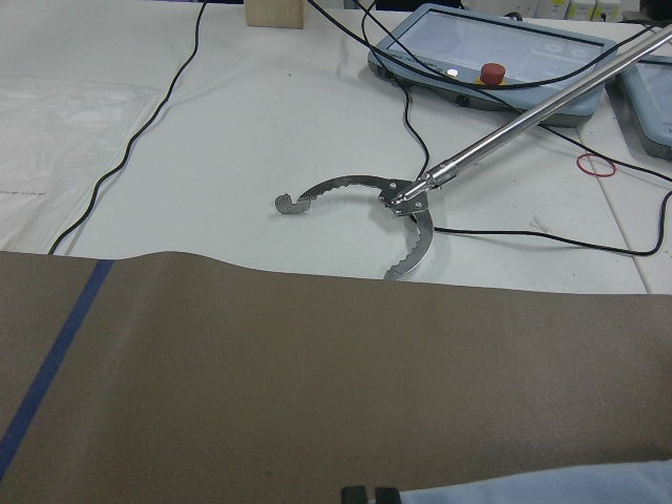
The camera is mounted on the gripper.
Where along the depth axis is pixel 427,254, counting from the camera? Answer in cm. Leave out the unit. 45.1
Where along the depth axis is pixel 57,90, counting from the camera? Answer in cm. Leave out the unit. 63.0
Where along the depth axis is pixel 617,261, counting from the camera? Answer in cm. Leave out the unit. 44.8
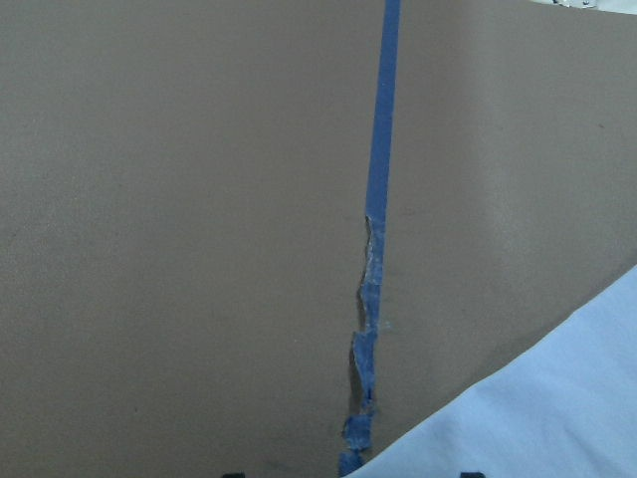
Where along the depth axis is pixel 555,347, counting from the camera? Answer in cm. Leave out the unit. 18.5
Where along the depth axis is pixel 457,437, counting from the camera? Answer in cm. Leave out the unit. 16.6
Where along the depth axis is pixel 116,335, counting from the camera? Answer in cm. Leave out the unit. 18.4
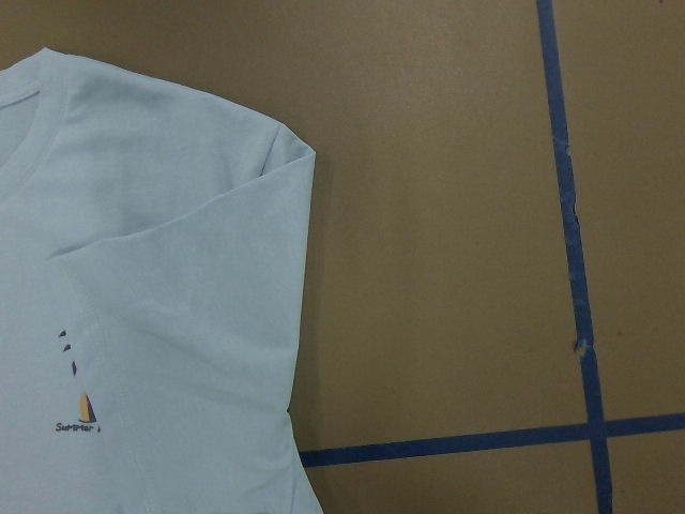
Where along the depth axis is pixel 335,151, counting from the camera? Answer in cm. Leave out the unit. 31.5
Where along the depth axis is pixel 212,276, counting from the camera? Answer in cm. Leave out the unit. 30.6
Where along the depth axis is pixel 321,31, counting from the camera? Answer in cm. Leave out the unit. 32.0
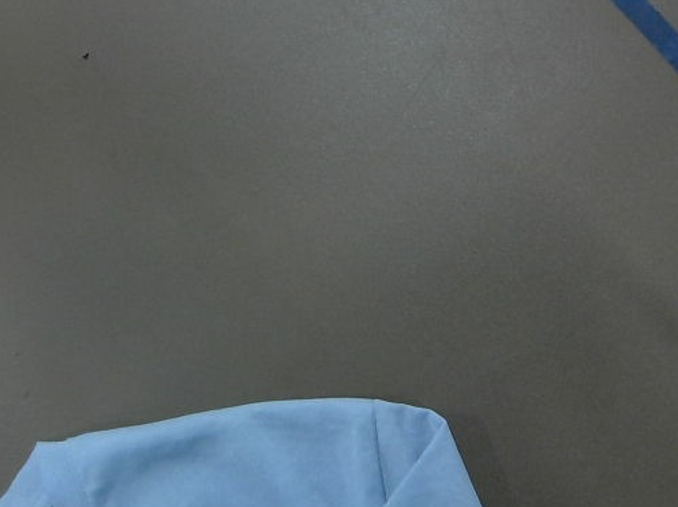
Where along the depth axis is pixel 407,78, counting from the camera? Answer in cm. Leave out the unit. 27.5
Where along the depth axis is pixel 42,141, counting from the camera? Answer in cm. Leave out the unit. 32.4
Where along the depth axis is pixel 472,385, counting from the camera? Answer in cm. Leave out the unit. 25.0
